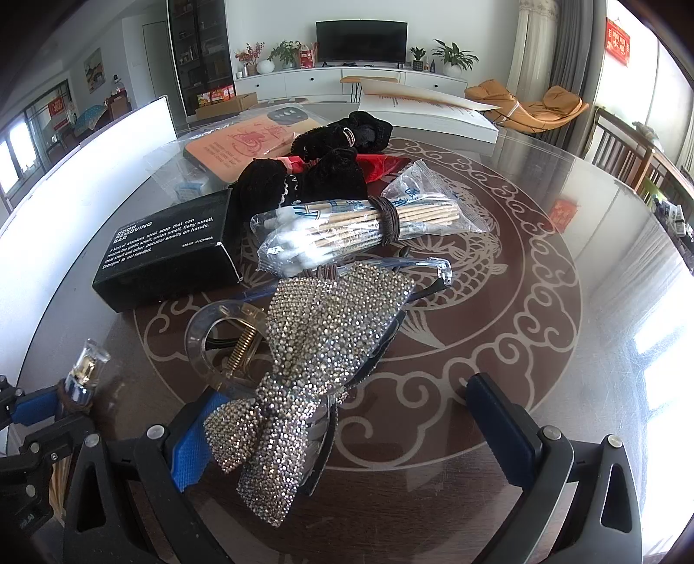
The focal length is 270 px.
<question>Is the point at (178,142) or the point at (502,361) the nearer one?</question>
<answer>point at (502,361)</answer>
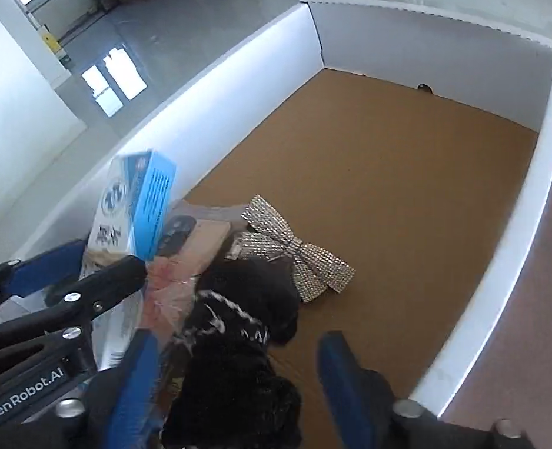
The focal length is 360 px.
<question>Is the point at (100,146) or the point at (399,207) the nearer one?</question>
<answer>point at (399,207)</answer>
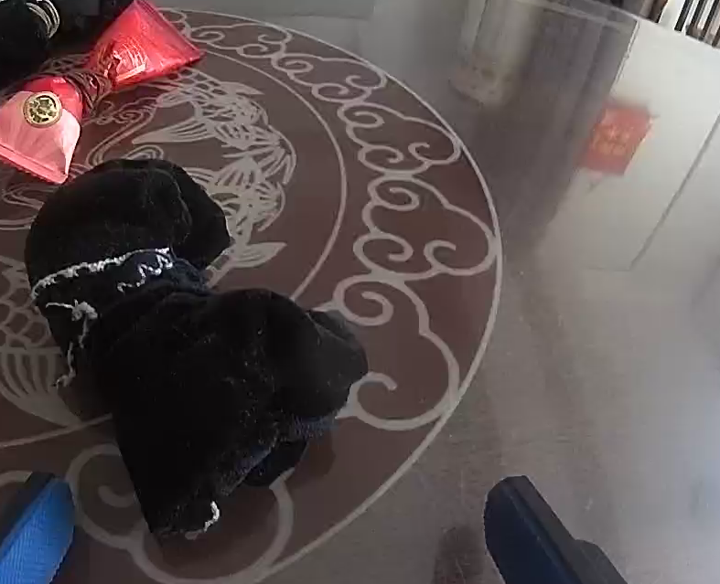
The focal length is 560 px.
<question>Is the point at (160,419) or the point at (390,171) the nearer one?</question>
<answer>point at (160,419)</answer>
